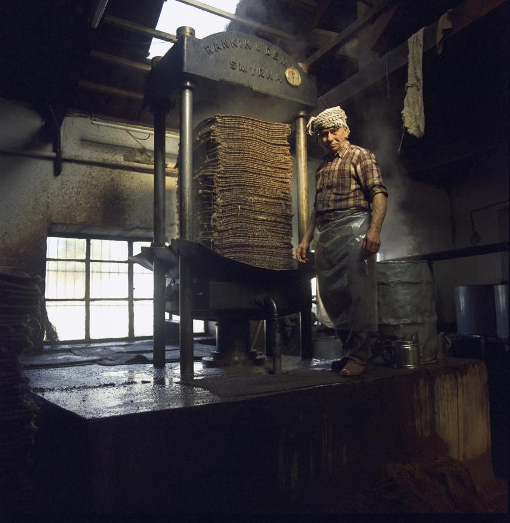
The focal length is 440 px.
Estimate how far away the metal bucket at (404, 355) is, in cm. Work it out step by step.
Edges: (382, 354), (420, 354)
True size ≈ 30.8 cm
Size in the image = 420 − 382 = 38 px
Depth = focal length × true size ÷ size in the image = 440 × 30.8 ÷ 38 = 356.6 cm
